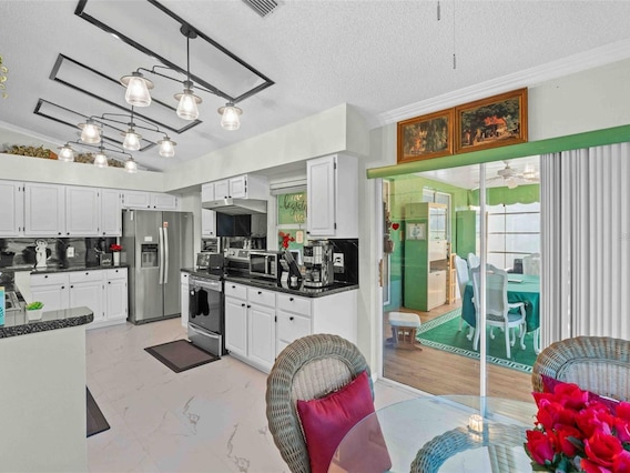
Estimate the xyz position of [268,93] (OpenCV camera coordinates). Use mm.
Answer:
(-436, -1334, 3059)

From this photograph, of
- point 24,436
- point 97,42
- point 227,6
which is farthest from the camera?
point 97,42

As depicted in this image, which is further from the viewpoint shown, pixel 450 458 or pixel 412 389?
pixel 412 389

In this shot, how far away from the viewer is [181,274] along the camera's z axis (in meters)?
5.20

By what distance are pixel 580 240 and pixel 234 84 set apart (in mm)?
3061

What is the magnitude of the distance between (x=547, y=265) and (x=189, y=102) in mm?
2726

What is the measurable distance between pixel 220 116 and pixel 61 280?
3.50 m

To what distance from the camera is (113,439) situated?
2346 mm

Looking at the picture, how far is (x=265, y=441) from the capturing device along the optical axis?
2.37 m

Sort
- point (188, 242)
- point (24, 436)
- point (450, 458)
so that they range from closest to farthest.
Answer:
point (450, 458)
point (24, 436)
point (188, 242)

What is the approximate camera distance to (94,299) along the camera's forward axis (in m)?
5.00

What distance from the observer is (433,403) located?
1842mm

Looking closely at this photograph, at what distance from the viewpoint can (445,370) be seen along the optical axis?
3.11 m

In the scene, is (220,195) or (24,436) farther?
(220,195)

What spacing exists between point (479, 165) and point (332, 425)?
233 centimetres

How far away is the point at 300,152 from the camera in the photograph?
3416mm

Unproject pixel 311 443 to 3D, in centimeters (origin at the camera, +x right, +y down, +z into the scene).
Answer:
(-2, 80, 127)

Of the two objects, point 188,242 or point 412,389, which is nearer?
point 412,389

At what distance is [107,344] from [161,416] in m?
2.28

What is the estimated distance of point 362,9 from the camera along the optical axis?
2.02m

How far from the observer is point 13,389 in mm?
1604

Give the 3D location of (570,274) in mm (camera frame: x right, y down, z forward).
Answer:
(1733, 260, 2295)

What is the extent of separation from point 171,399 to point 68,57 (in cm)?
331
